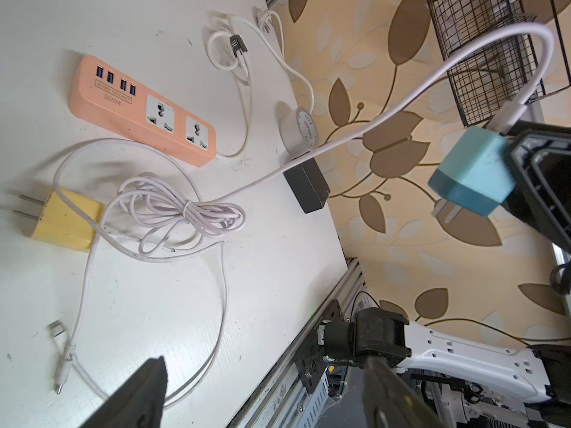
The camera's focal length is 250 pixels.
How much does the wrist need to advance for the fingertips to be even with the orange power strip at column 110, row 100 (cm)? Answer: 21.4 centimetres
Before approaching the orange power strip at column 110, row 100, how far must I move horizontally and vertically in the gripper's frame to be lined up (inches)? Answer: left 6.0 inches / up 3.1 inches
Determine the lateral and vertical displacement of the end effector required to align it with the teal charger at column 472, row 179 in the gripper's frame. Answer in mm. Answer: right 143 millimetres / up 37 millimetres
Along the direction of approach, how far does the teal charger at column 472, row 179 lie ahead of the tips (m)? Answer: 0.108 metres
